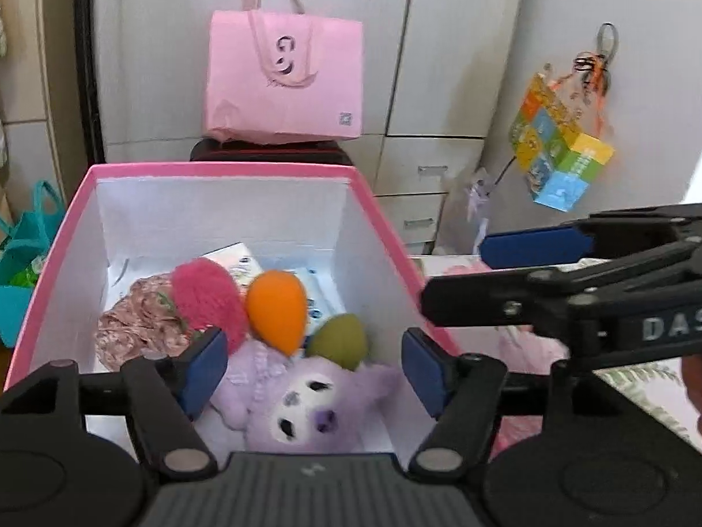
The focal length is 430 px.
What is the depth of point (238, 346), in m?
0.254
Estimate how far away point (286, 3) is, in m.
0.827
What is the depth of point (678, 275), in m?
0.083
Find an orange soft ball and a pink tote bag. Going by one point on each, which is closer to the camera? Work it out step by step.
Orange soft ball: at (277, 302), depth ~ 26.1 cm
Pink tote bag: at (283, 75), depth ~ 81.0 cm
Compare the depths: 26.1 < 81.0
Answer: orange soft ball
